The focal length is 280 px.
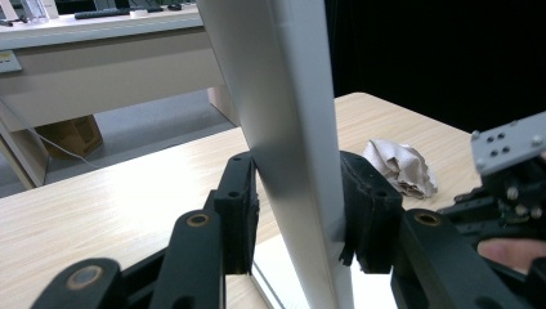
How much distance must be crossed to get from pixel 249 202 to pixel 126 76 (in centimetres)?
161.0

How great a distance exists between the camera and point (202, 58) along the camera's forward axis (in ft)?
5.22

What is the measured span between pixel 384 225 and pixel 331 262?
0.02 m

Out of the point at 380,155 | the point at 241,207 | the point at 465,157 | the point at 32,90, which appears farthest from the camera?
the point at 32,90

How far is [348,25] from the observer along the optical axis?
4.631ft

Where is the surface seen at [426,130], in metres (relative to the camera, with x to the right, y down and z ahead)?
(0.296, -0.047, 0.534)

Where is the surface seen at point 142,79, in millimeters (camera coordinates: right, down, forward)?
(-697, -406, 1487)

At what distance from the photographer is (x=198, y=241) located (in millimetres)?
62

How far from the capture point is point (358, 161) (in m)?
0.10

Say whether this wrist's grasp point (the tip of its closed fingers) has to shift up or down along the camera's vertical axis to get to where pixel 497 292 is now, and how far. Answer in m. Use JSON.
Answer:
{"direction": "down", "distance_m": 0.017}

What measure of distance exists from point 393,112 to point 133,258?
21.75 inches

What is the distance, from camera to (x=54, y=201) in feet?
1.32

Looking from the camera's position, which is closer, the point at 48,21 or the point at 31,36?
the point at 31,36

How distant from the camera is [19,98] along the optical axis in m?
1.26

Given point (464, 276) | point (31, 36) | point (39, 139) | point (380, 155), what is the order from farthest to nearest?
point (39, 139)
point (31, 36)
point (380, 155)
point (464, 276)

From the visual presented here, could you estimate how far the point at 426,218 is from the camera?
7.0 centimetres

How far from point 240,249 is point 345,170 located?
41 mm

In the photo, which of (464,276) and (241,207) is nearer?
(464,276)

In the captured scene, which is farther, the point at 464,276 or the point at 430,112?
the point at 430,112

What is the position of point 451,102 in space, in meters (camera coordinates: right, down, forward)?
(0.702, -0.207, 1.089)

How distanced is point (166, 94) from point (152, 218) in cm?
137.9

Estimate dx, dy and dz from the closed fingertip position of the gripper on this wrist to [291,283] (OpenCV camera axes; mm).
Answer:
(8, 112, 145)

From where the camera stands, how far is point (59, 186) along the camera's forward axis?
1.420ft

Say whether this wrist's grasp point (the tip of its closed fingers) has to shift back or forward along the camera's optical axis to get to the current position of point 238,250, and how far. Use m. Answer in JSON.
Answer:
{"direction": "back", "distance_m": 0.036}

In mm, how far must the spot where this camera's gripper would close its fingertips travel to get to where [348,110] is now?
545

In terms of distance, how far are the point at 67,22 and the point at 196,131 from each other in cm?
90.5

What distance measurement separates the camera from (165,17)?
54.74 inches
